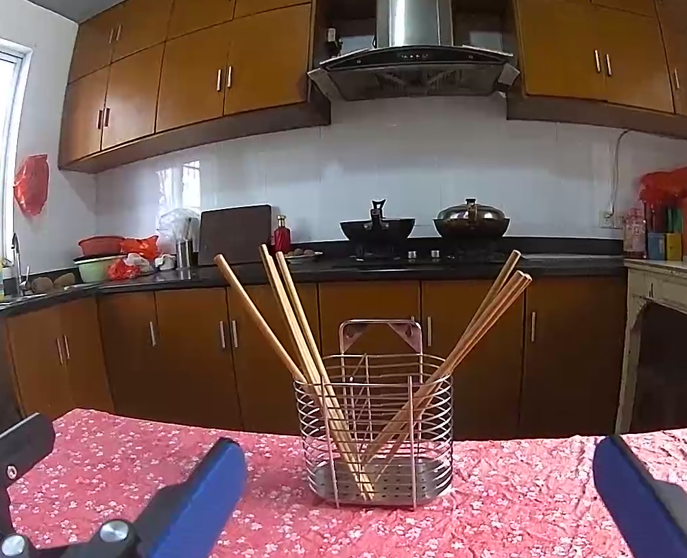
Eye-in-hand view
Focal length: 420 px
Which object lies further away from the lens, the point at (99, 208) or the point at (151, 46)?
The farther one is the point at (99, 208).
Estimate how far from the lens the point at (160, 186) is.
2.33 m, roughly.
Depth to the point at (262, 365), please.
It's roughly 1.64 m from the lens.
What's the camera depth reading for the point at (237, 185)?
The point at (237, 185) sits about 2.22 m away.
What's the distance from my viewpoint to the point at (537, 290)?
About 1.40 m from the camera.
Is the separation between the point at (139, 547) and the camera under 0.16 m? (Y/N)
Y.
If you measured straight from the point at (262, 365) to the point at (237, 185) with a ruler, what would you get?
It's about 1.06 m.
Compute the norm of the vector from the point at (537, 290) to the point at (160, 186).
It comes to 2.12 m.
